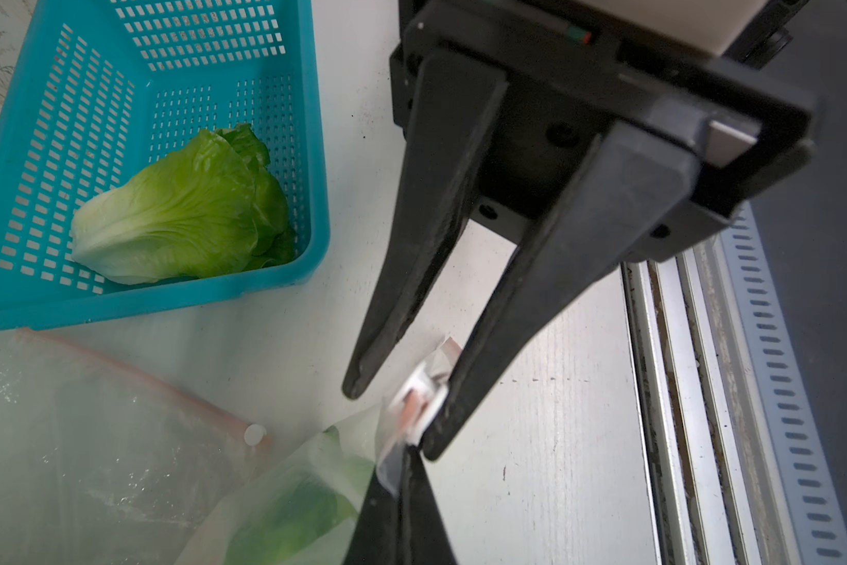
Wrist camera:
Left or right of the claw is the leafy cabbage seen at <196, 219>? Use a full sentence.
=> To line up with the leafy cabbage seen at <196, 219>, the gripper must shift left.
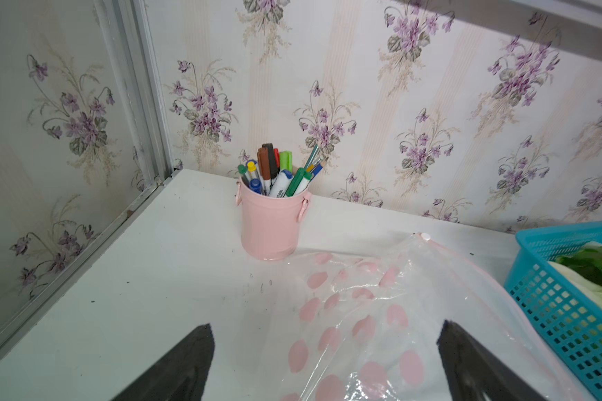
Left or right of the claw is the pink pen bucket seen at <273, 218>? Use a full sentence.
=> To line up with the pink pen bucket, the gripper must shift left.
